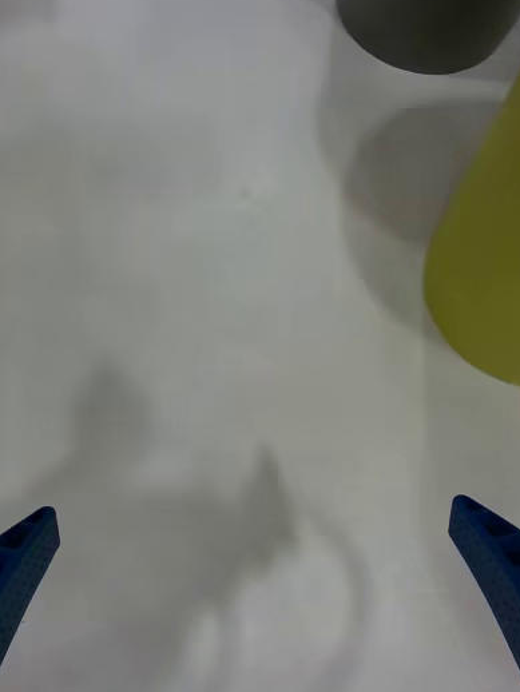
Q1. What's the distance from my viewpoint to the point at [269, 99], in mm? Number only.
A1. 434

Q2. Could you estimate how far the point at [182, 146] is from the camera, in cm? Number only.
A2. 41

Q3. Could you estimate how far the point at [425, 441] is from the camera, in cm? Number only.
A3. 36

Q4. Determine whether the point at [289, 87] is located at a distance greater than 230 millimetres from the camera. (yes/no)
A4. yes

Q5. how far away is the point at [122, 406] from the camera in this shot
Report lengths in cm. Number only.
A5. 34

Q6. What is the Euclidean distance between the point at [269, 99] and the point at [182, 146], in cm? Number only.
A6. 8

